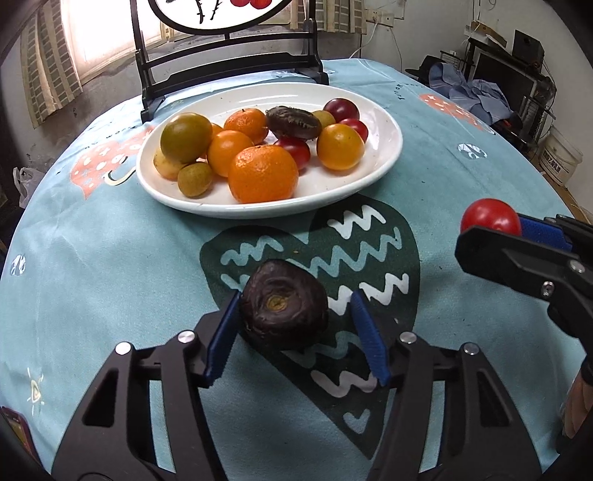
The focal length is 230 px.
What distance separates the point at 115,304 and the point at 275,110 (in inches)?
7.09

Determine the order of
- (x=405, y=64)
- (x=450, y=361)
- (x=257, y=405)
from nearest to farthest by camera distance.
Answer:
1. (x=450, y=361)
2. (x=257, y=405)
3. (x=405, y=64)

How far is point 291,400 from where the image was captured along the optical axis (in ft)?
0.296

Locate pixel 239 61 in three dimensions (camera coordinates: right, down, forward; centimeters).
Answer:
(-11.3, -34.5, 34.6)

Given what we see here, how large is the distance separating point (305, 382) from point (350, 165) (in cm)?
15.0

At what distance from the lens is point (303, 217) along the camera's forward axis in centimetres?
15.9

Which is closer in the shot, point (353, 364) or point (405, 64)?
point (353, 364)

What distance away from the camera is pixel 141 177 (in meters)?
0.142

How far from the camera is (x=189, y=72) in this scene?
0.326 meters

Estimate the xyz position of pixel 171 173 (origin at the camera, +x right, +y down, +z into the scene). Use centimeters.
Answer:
(-10.5, -5.1, 16.5)

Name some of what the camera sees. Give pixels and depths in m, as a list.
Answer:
- dark wrinkled fruit [284, 305]: 0.097 m
- white oval plate [374, 174]: 0.133 m

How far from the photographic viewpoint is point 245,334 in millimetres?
112

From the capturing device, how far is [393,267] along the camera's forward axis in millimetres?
137

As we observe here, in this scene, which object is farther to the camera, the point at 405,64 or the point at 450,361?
the point at 405,64

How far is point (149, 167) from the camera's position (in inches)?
6.47

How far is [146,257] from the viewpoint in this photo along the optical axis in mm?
137

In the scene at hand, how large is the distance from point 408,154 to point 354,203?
0.110 m

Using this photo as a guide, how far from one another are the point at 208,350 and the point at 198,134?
0.138 meters
